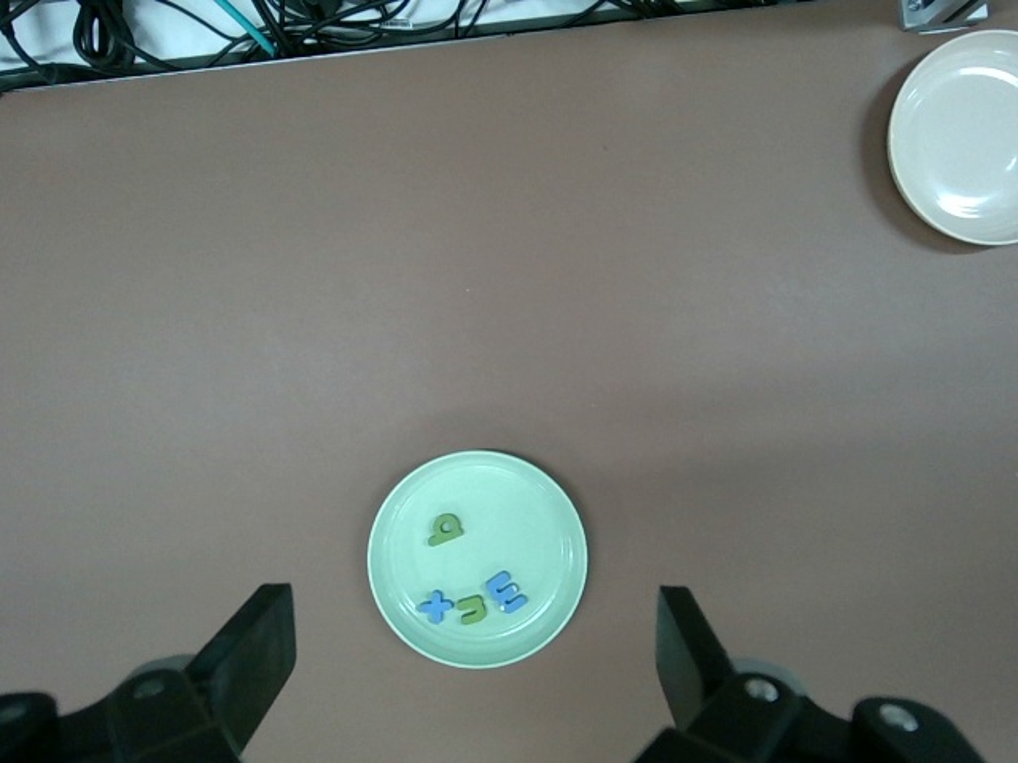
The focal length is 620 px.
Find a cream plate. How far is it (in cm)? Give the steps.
Location: (958, 134)
Edges: (951, 40), (951, 237)
Size in the image = 237 - 40 = 197 px
Physical size ≈ 18.3 cm
Depth = focal length × physical size / size in the image = 620 × 18.3 / 197 = 57.6 cm
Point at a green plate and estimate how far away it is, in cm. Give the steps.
Location: (519, 509)
Edges: (368, 559), (587, 559)
Size in the image = 587 - 368 = 219 px
Physical size ≈ 20.1 cm
Depth = focal length × physical size / size in the image = 620 × 20.1 / 219 = 56.9 cm
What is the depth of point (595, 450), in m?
0.589
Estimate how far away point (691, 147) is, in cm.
59.2
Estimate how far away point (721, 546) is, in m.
0.592
